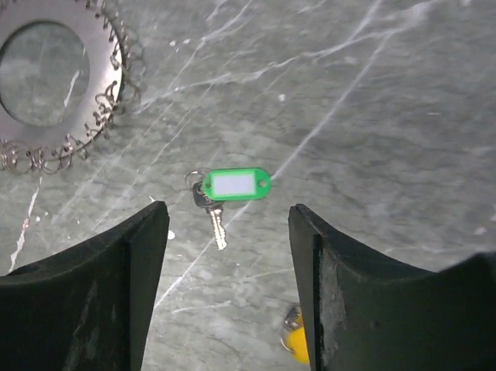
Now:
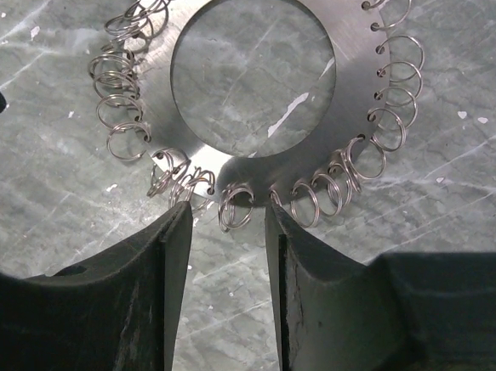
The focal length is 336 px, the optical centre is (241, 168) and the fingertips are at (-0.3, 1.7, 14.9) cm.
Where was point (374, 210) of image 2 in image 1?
[145, 125]
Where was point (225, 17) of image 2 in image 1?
[19, 47]
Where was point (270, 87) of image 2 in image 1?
[56, 76]
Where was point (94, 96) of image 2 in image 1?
out of view
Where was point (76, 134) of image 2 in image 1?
out of view
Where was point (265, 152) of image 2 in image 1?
[66, 116]
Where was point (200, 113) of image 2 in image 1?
[22, 109]
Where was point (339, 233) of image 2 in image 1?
[129, 150]
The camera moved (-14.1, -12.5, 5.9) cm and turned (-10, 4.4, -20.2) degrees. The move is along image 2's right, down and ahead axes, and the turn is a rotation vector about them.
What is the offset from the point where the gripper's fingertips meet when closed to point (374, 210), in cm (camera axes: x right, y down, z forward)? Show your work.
Same point in image 1: (145, 125)
Lens distortion: small
With the camera's turn undone = (145, 125) rotated by (10, -4.4, 20.2) degrees = (145, 25)
Disparity in x = 145 - 374 = -229 px
Pixels from centre = 145 - 241 = -96 px
Depth = (focal length * move right - pixels from centre * move ahead) / disparity = (336 * (-14.1) - (-96) * 5.9) / (-229) = (-4737.6 - (-566.4)) / (-229) = -4171.2 / (-229) = 18.2 cm
Right of the camera = (x - centre x) * depth / focal length = (374 - 241) * 18.2 / 336 = 7.2 cm
Down from the camera = (y - centre y) * depth / focal length = (210 - 168) * 18.2 / 336 = 2.3 cm
From the fingertips = (right, down, depth) - fingertips = (7.2, 2.3, 18.2) - (-0.3, 1.7, 14.9) = (7.5, 0.6, 3.3) cm
Between the fingers? no
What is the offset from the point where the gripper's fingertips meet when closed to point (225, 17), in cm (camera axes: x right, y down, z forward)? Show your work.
Same point in image 1: (19, 47)
Lens distortion: small
With the camera's turn undone = (19, 47) rotated by (10, -4.4, 20.2) degrees = (30, -122)
Disparity in x = 30 - 225 = -195 px
Pixels from centre = 30 - 241 = -211 px
Depth = (focal length * move right - pixels from centre * move ahead) / disparity = (336 * (-14.1) - (-211) * 5.9) / (-195) = (-4737.6 - (-1244.9)) / (-195) = -3492.7 / (-195) = 17.9 cm
Right of the camera = (x - centre x) * depth / focal length = (225 - 241) * 17.9 / 336 = -0.9 cm
Down from the camera = (y - centre y) * depth / focal length = (17 - 168) * 17.9 / 336 = -8.0 cm
From the fingertips = (right, down, depth) - fingertips = (-0.9, -8.0, 17.9) - (-0.3, 1.7, 14.9) = (-0.6, -9.7, 3.0) cm
Between the fingers? no
